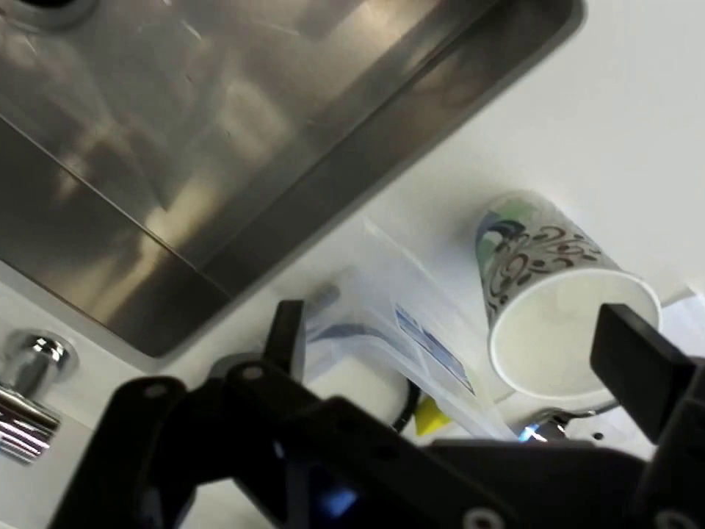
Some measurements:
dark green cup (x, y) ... Can't see any dark green cup.
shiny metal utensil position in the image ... (544, 426)
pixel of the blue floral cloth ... No blue floral cloth in this image.
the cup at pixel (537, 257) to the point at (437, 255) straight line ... 11.5 centimetres.
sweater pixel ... Can't see any sweater.
